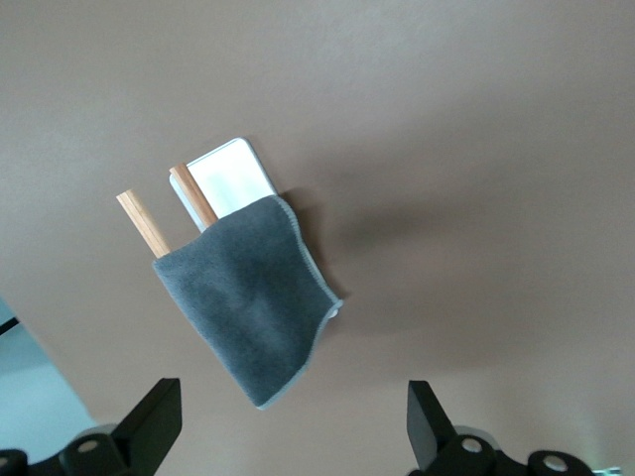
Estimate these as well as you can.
how far r the fingers from the grey cloth at [248, 285]
Roughly is fine.
=> 207mm
